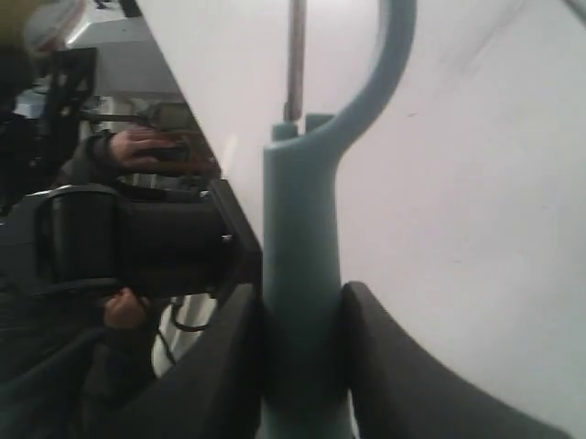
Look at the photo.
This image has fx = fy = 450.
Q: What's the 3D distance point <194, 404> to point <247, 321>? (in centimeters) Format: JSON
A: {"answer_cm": 3.3}
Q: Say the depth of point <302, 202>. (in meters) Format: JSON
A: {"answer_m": 0.104}
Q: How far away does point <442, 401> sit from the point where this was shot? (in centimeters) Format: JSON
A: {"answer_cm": 6.8}
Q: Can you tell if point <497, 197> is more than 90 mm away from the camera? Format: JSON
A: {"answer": true}
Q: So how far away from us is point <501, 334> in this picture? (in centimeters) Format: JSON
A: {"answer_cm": 20.3}
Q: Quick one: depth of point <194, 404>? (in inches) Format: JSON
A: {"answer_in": 2.6}
